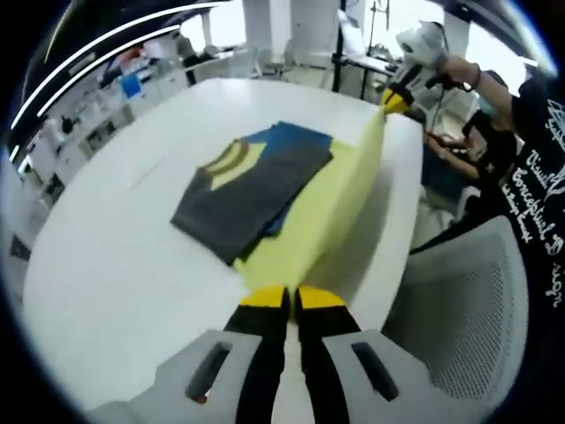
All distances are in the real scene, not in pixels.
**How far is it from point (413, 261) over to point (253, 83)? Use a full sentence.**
The actual distance between point (413, 261) and point (253, 83) is close to 0.911 m.

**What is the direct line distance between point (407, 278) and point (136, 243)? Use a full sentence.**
The estimated distance from point (136, 243) to point (407, 278) is 0.464 m.

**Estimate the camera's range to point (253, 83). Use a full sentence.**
The depth of point (253, 83) is 0.734 m.

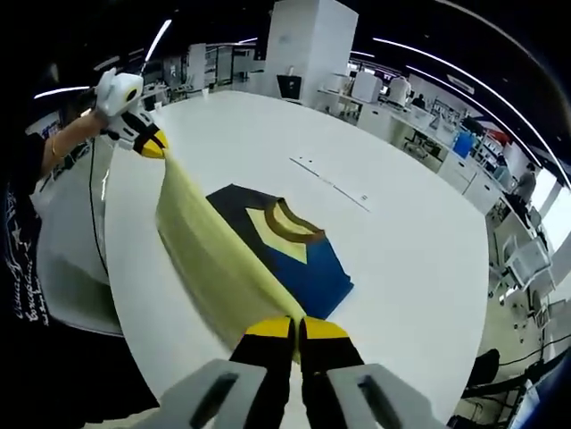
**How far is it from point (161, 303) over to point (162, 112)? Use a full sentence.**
The actual distance between point (161, 303) and point (162, 112) is close to 1.454 m.

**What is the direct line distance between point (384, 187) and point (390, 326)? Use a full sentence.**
The estimated distance from point (390, 326) to point (384, 187) is 0.408 m.

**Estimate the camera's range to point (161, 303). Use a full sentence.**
The depth of point (161, 303) is 0.228 m.

